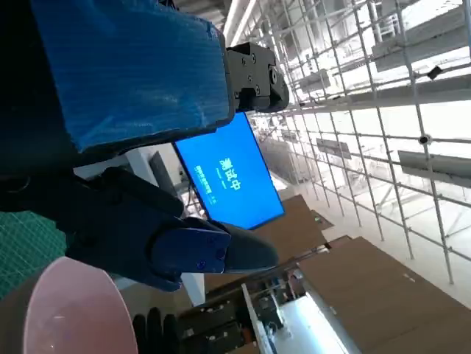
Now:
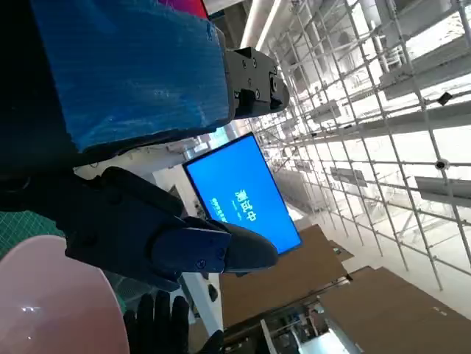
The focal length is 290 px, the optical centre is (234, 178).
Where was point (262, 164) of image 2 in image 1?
[248, 132]
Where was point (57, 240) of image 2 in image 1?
hidden
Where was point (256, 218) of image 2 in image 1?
[240, 187]
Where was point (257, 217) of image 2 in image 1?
[242, 186]
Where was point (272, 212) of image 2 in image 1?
[257, 181]
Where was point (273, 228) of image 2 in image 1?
[257, 197]
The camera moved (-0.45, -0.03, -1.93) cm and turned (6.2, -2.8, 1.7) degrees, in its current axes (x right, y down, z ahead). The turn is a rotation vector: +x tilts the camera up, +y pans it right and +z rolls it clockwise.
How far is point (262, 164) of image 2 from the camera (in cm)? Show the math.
Same point in image 1: (248, 132)
Lens distortion: small
Corrected for the turn = (248, 132) rotated by (-6.2, 2.8, -1.7) degrees = (261, 163)
Parallax in x = 261 - 262 = -1 px, too small to triangulate
Estimated depth ≈ 131.3 cm
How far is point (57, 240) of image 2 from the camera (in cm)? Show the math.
Same point in image 1: hidden, so can't triangulate
Estimated depth ≈ 29.9 cm
